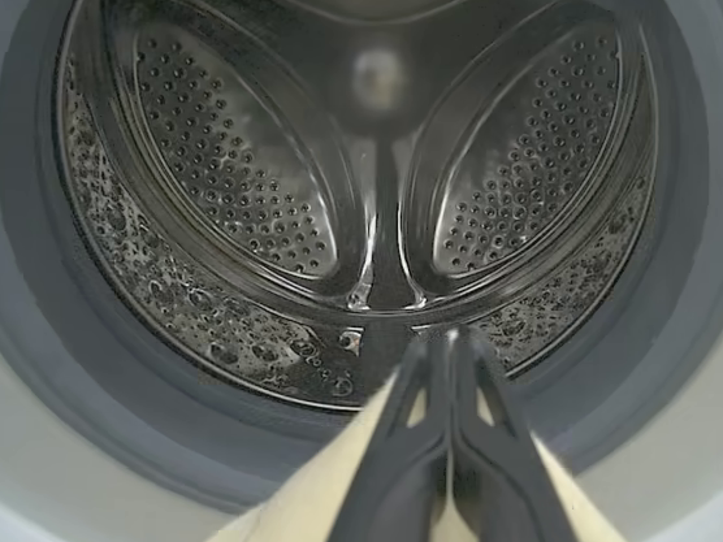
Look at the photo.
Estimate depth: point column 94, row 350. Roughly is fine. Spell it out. thirty-one centimetres
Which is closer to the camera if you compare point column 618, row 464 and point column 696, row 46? point column 696, row 46
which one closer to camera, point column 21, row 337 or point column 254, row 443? point column 21, row 337
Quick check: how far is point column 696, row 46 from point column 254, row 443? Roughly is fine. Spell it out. twenty-eight centimetres
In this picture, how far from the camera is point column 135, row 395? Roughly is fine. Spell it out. thirty-two centimetres
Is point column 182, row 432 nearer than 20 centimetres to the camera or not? no
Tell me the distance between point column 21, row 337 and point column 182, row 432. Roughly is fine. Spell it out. nine centimetres
